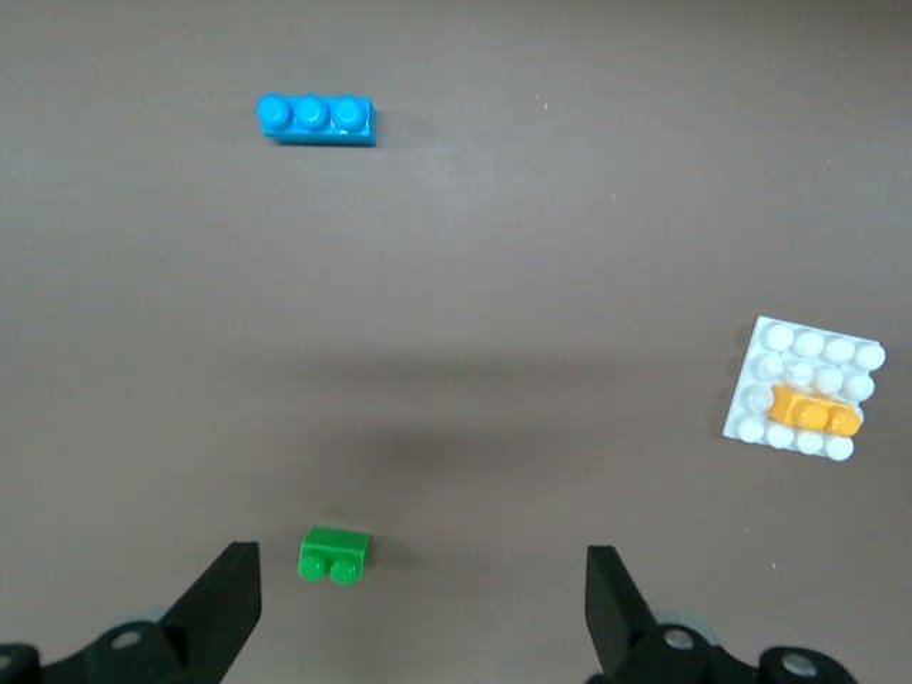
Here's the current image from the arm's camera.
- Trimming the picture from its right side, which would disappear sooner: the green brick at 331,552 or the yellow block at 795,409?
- The yellow block
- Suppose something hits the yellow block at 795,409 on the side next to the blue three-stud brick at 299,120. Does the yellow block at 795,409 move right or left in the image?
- Right
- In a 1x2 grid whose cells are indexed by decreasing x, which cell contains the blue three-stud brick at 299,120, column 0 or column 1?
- Column 1
